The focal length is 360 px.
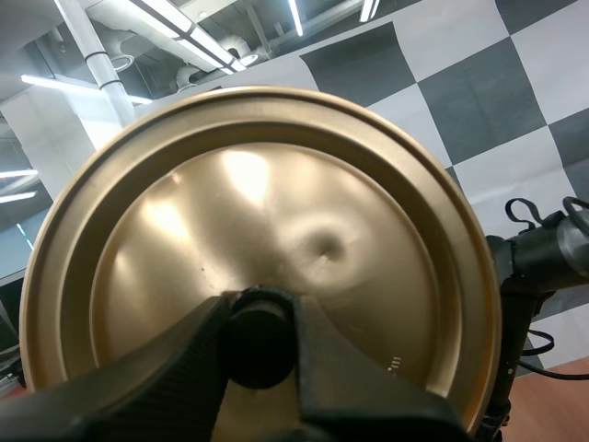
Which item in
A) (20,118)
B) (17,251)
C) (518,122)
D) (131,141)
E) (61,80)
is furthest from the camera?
(17,251)

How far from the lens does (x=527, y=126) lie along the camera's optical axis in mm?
585

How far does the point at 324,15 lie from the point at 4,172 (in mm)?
4587

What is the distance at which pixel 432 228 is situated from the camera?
14.5 centimetres

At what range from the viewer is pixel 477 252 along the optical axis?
0.462ft

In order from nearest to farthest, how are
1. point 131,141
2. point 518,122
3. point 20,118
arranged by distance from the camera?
1. point 131,141
2. point 518,122
3. point 20,118

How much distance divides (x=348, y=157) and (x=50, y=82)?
386.0cm

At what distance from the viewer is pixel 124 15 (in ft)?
9.02

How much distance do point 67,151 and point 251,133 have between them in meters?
5.02

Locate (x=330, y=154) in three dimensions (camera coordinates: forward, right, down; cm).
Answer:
(15.2, 1.3, -2.8)

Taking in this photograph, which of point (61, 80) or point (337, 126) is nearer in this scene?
point (337, 126)

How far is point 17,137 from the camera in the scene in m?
4.35

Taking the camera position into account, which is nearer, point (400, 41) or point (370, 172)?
point (370, 172)

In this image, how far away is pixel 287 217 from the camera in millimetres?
148

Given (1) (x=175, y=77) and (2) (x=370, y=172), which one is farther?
(1) (x=175, y=77)

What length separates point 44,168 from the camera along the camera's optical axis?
4.37 m

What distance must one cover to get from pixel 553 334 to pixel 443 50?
1.731 ft

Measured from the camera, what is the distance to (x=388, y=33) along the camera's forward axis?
60.9 cm

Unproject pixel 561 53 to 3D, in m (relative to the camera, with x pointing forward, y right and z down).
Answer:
(0.555, 0.409, -0.261)

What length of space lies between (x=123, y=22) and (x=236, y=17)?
1777 mm

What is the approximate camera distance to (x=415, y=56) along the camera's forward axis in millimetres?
610

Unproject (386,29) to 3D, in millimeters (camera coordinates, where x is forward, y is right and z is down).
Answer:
(607, 145, -327)
